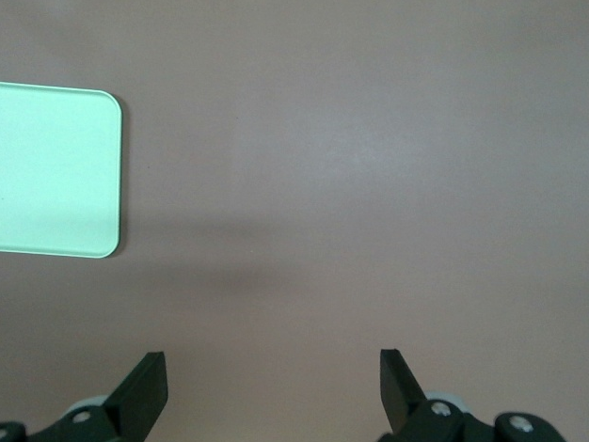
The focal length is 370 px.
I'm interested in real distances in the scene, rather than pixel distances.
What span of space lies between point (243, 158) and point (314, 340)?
327mm

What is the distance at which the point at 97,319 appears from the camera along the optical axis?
61.1cm

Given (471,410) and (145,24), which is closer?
(145,24)

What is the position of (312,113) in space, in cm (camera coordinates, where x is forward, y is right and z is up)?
(57.7, 2.9, 17.0)

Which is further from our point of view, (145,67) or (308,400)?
(308,400)

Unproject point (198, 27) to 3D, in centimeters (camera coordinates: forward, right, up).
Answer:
(56.3, -14.9, 29.9)

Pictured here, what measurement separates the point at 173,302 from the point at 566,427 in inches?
28.47

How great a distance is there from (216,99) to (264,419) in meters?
0.548

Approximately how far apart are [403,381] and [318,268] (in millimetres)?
484

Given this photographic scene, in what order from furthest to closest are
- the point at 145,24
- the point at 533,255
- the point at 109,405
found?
the point at 533,255
the point at 145,24
the point at 109,405

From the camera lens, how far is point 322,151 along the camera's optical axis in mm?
583

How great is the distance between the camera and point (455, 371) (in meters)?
0.623

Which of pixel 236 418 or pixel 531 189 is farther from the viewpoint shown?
pixel 236 418

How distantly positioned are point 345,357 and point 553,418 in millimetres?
388

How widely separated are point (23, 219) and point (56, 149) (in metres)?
0.127

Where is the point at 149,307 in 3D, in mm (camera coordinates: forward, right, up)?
(609, -244, -145)

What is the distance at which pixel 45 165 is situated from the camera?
58.2 centimetres

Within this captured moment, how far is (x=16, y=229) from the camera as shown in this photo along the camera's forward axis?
0.592 m

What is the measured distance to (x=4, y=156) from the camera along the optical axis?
0.578m

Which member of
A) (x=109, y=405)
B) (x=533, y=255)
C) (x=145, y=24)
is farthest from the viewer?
(x=533, y=255)

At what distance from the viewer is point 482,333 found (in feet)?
2.019

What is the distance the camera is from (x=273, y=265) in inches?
23.72

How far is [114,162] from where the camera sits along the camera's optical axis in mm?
582
